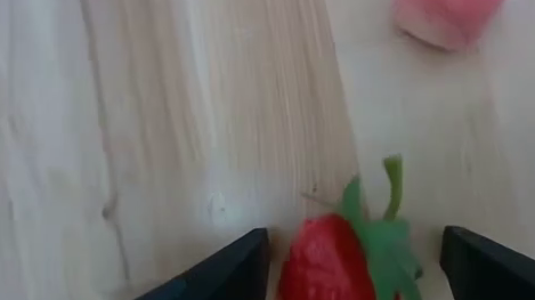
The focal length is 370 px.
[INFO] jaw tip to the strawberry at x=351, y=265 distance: 1.4 centimeters
